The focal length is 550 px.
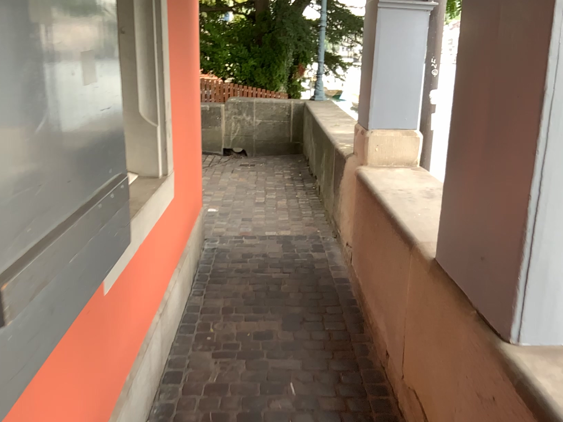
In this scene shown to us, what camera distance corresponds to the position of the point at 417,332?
1951 millimetres

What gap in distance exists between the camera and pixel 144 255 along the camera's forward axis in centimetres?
210

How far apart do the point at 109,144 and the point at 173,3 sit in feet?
4.72

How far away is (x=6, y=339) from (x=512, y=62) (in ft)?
3.94

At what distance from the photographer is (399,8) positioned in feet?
10.4

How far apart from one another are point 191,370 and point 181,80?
4.64ft

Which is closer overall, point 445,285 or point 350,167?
point 445,285

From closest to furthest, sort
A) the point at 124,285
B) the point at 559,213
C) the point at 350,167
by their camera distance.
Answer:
the point at 559,213 < the point at 124,285 < the point at 350,167

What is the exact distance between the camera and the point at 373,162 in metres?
3.40

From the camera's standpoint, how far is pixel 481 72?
1.48 m

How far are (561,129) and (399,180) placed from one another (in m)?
1.79

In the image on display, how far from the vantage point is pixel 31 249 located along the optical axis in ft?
3.05

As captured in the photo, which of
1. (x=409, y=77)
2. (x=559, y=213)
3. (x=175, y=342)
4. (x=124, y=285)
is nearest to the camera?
(x=559, y=213)

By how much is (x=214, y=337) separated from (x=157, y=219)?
728 millimetres

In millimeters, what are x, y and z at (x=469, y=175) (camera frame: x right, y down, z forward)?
(533, -101, 1567)

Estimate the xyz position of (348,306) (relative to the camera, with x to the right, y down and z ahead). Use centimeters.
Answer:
(37, 53, 306)

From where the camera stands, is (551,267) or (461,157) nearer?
(551,267)

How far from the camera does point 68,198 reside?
1.10m

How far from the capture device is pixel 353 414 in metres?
2.16

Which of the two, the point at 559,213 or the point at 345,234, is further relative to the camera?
the point at 345,234

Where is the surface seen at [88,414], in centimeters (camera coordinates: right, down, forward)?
(-51, 54, 146)

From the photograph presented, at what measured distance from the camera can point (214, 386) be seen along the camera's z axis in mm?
2312

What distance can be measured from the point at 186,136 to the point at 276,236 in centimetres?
146
